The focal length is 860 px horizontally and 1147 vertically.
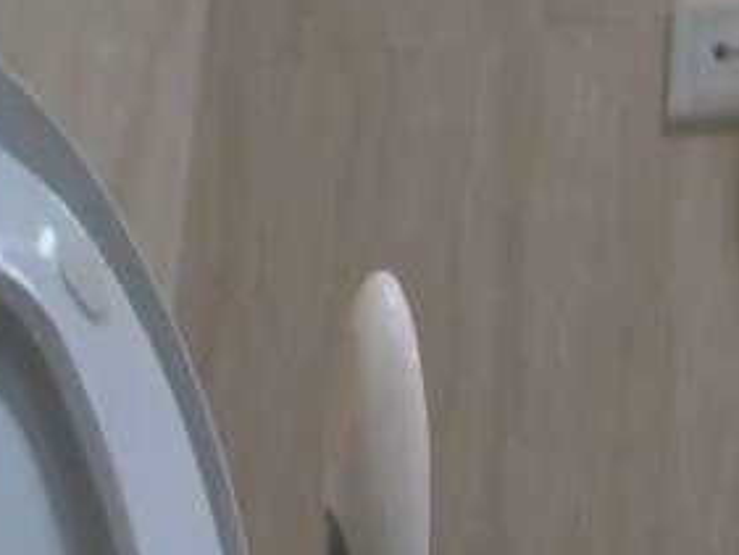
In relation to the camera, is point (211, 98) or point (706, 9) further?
point (211, 98)

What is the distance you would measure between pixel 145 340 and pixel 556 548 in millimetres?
379

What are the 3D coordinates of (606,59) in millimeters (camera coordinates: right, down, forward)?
(208, -144, 791)

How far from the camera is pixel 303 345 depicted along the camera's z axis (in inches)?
34.79

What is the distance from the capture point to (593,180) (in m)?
0.775

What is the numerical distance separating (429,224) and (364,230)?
0.237 feet

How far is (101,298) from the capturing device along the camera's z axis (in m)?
0.518

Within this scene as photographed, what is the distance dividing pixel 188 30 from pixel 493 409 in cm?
47.8

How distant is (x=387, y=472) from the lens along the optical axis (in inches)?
7.46

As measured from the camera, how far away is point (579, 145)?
787 mm

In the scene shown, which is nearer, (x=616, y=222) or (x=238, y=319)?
(x=616, y=222)

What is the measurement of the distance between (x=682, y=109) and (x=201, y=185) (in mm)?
511

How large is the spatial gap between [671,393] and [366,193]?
1.098 feet

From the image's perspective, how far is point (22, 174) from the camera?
1.643 ft

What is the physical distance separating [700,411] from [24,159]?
0.524m

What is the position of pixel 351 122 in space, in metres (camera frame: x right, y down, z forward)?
(-0.024, -0.118, 0.907)

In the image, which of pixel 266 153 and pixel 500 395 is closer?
pixel 500 395

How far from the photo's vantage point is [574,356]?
2.466 feet

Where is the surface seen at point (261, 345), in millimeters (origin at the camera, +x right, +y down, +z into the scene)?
(-119, 56, 909)

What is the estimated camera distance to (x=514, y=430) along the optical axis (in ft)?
2.506

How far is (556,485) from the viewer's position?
2.418ft
